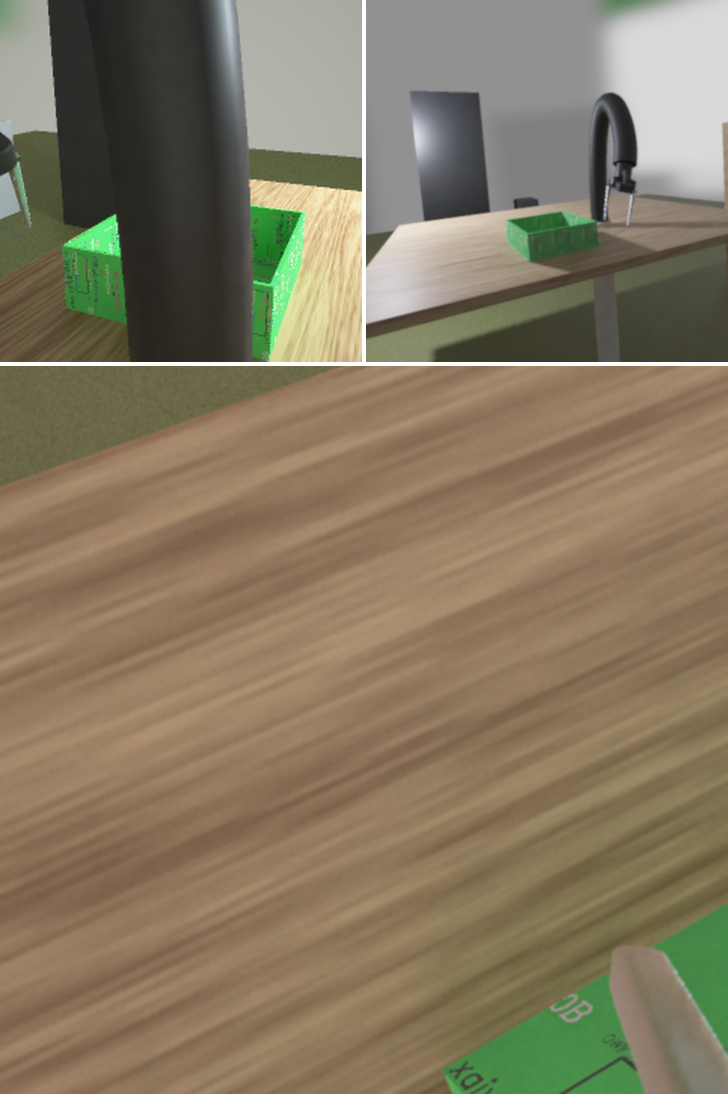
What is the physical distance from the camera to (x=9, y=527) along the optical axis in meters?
0.161

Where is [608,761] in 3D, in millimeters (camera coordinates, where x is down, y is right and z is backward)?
(6, 49, -195)

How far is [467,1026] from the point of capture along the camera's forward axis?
0.191 m

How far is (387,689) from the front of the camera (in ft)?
0.594

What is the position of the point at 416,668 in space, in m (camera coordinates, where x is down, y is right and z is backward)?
(-0.011, 0.010, -0.182)

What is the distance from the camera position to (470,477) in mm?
182

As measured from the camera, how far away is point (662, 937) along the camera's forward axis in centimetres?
20.2

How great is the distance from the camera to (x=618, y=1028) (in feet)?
0.589

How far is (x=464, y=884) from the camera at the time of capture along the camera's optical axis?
0.189 meters

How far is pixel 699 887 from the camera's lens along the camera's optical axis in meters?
0.203

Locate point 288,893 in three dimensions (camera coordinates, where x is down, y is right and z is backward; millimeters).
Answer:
(30, -14, -179)

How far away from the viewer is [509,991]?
19.3cm
